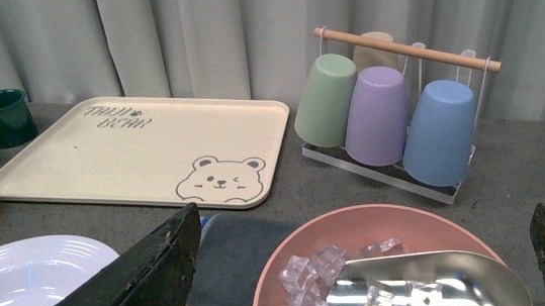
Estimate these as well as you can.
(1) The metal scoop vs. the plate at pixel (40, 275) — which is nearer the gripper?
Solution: the metal scoop
